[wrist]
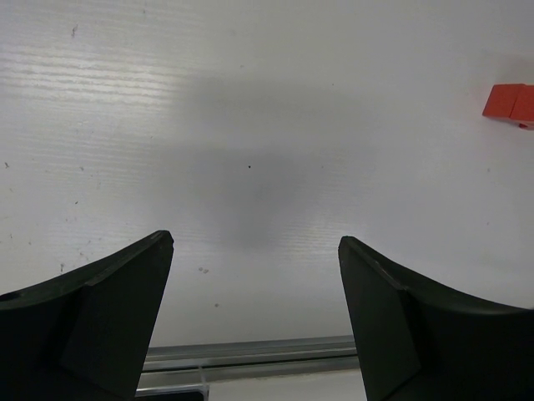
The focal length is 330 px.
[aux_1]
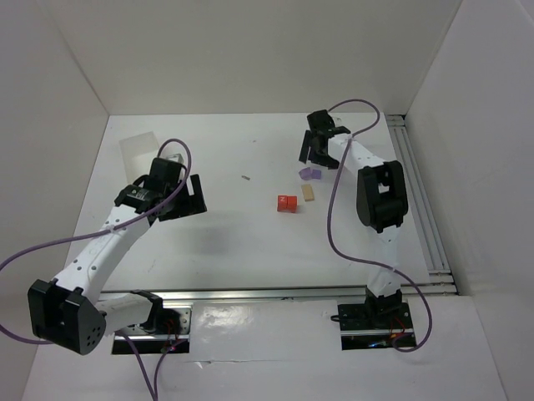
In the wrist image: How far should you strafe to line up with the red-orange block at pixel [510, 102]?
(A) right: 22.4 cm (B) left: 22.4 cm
A

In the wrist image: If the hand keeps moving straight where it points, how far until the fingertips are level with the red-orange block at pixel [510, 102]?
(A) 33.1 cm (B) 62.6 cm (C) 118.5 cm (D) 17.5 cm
D

